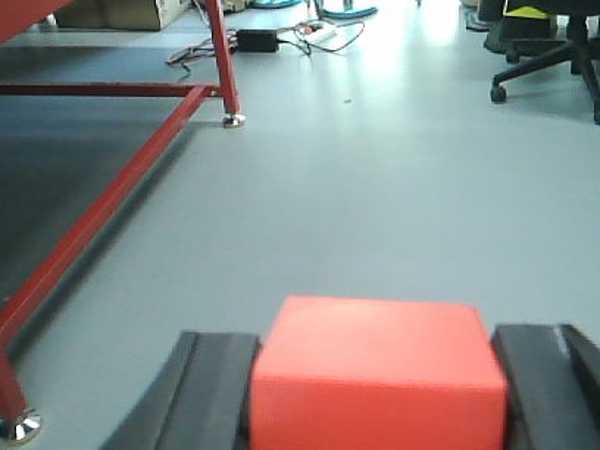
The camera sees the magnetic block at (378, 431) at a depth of 0.3 feet.
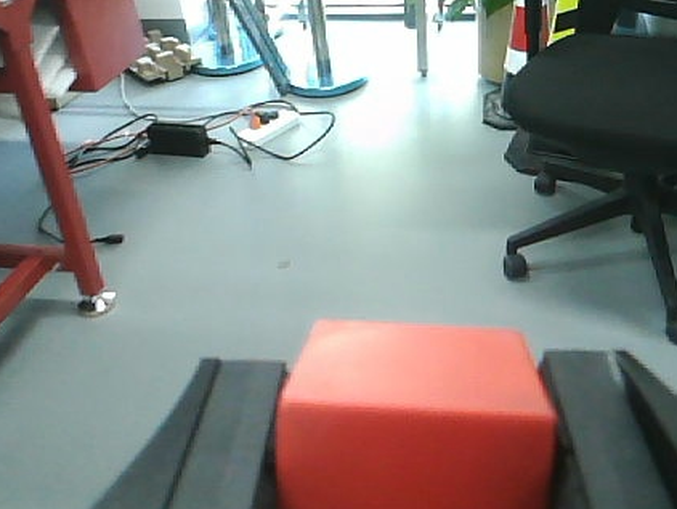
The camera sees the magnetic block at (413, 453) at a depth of 0.3 feet.
